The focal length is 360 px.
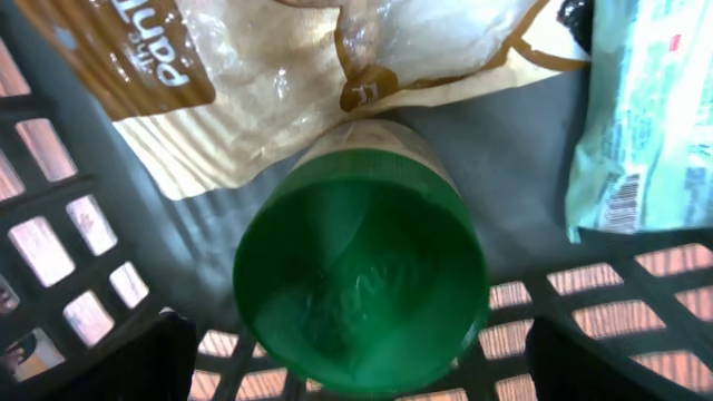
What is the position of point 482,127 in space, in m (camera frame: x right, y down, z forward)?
(0.054, -0.032, 0.155)

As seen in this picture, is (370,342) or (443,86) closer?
(370,342)

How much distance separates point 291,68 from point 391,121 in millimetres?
46

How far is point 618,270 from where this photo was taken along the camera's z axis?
0.150 meters

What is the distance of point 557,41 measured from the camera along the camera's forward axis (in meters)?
0.136

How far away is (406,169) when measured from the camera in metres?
0.091

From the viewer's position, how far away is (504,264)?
0.172 meters

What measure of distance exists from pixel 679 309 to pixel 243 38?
0.178 m

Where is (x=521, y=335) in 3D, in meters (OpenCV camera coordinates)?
(0.063, 0.051, 0.137)

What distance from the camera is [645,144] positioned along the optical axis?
131 mm

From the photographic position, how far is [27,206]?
0.447 ft

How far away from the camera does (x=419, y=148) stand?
0.408 feet

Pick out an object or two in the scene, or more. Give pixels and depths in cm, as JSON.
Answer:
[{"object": "barcode", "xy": [624, 203], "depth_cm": 14.2}, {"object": "pale green packet", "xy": [645, 111], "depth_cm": 12.6}]

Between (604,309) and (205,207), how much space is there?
0.590ft

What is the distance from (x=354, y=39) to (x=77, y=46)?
0.343 feet

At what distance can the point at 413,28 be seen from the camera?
0.127 m

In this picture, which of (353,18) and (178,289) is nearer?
(353,18)

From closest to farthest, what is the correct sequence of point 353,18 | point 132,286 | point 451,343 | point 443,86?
point 451,343 < point 353,18 < point 443,86 < point 132,286
